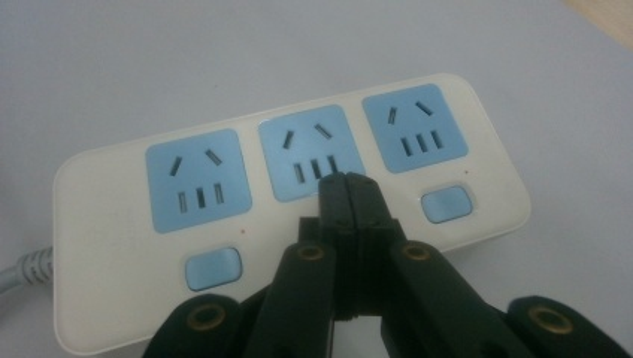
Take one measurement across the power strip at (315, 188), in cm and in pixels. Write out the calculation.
Real size ~ 16.3 cm
Edge pixels: (55, 263), (495, 137)
Size in the image = sqrt((495 - 55)**2 + (263 - 137)**2) = 458 px
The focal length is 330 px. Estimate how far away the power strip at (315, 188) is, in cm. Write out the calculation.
Distance from the camera = focal length * real size / size in the image = 330 * 16.3 / 458 = 11.7 cm
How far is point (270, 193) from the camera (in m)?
0.115
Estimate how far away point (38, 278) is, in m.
0.113
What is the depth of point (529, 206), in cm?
11.8
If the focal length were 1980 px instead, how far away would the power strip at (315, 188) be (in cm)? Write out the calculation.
Distance from the camera = focal length * real size / size in the image = 1980 * 16.3 / 458 = 70.5 cm
